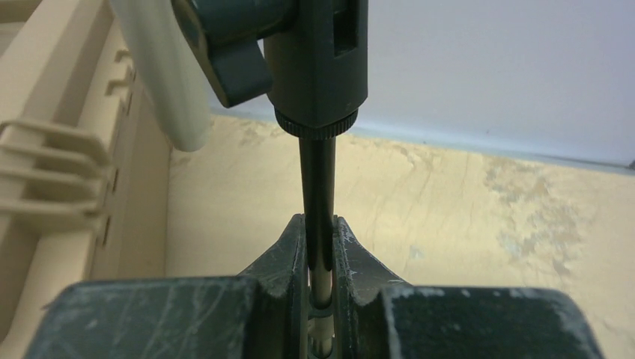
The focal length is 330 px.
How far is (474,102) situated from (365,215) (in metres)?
0.22

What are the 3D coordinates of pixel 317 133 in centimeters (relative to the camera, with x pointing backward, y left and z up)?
(-8.4, 0.2, 1.3)

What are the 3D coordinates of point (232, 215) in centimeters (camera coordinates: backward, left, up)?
(-39.0, 10.9, -3.8)

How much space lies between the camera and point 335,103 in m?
0.08

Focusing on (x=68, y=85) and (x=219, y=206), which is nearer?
(x=68, y=85)

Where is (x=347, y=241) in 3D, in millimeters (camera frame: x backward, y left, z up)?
(-112, -8, -20)

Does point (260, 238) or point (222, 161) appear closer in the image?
point (260, 238)

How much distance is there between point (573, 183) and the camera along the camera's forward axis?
0.42 metres

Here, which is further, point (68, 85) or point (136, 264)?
point (136, 264)

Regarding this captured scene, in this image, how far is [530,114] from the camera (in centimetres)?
43.5

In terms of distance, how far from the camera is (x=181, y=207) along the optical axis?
0.40 metres

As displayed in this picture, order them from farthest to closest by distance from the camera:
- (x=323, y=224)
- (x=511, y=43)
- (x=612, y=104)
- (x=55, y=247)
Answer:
(x=612, y=104) > (x=511, y=43) > (x=55, y=247) > (x=323, y=224)

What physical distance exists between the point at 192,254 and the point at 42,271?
21.9cm

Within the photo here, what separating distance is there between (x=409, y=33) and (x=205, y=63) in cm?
38.2

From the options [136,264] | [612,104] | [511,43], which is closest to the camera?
[136,264]

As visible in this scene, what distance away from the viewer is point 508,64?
39.0cm

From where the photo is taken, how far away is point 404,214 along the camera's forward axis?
39.3 centimetres

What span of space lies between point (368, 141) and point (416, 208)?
0.13m

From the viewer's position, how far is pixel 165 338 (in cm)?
3.3

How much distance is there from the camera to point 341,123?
0.08 meters

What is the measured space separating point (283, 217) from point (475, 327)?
362mm

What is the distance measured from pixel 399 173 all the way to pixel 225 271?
0.816 feet

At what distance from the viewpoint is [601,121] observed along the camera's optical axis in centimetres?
42.0
